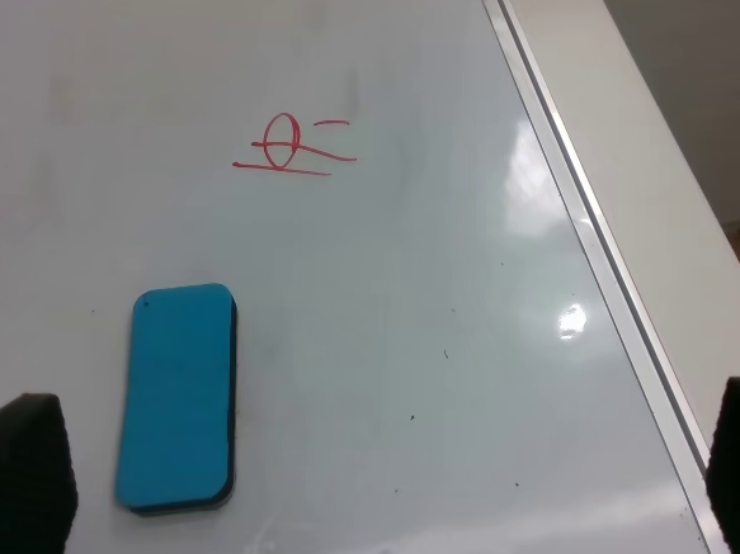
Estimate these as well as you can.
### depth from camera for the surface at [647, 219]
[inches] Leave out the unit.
17.0

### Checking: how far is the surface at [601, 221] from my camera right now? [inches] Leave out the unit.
17.1

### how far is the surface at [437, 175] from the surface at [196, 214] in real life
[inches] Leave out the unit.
5.7

